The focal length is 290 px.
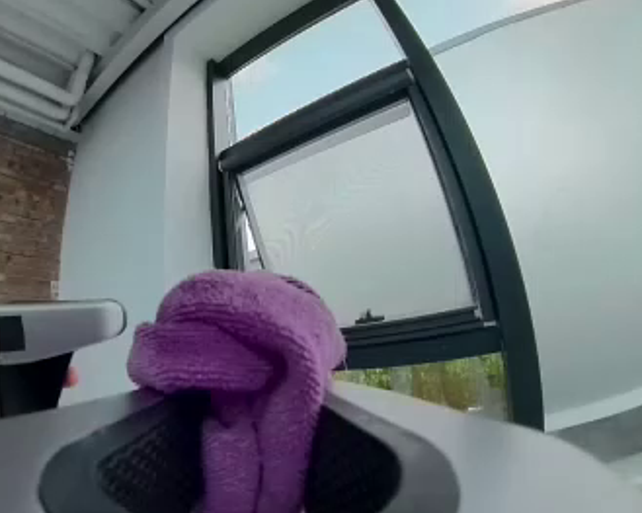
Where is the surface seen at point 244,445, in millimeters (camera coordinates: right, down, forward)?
(-21, 60, 83)

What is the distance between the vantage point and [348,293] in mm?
1140

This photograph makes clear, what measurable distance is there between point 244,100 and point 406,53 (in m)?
0.83

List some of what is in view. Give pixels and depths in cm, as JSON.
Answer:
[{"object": "bunched purple cloth", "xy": [240, 404], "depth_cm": 8.3}]

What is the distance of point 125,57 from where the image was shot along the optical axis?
118.3cm

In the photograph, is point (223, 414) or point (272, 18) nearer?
point (223, 414)

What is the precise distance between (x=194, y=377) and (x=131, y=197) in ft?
4.00

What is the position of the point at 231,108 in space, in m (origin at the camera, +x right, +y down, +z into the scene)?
(-0.441, -0.763, 1.344)

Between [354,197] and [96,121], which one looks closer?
[354,197]

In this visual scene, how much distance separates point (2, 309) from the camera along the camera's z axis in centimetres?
9.4

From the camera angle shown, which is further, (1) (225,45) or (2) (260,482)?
(1) (225,45)

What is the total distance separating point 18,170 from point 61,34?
87.5 centimetres

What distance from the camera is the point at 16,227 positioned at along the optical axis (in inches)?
43.44

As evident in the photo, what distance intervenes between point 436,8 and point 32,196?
7.511 feet

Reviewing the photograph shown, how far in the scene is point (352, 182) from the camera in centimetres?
110.4

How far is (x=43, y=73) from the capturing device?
1.11m

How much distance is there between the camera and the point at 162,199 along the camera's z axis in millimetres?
912

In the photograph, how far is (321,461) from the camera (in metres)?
0.09
